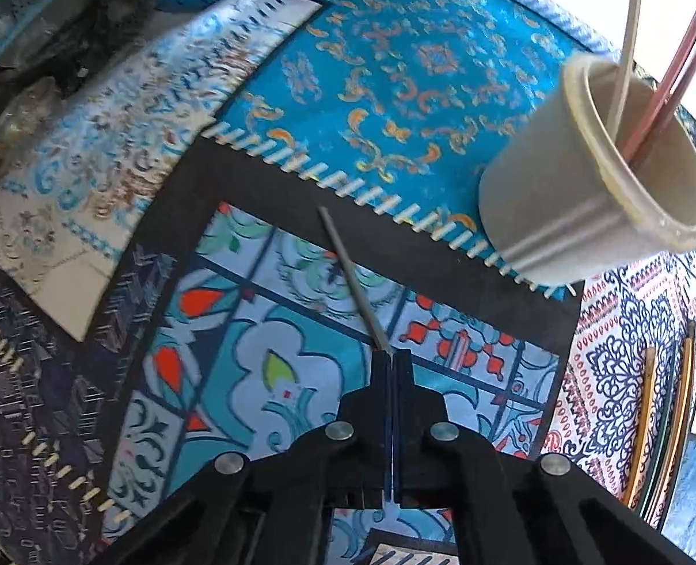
point (502, 252) range from camera: 6.5 inches
3D distance between point (245, 386) and point (316, 262): 2.5 inches
camera depth of point (148, 473): 5.0 inches
foreground pick, point (478, 36) vs point (124, 309): point (124, 309)
point (468, 309) depth estimate: 6.4 inches
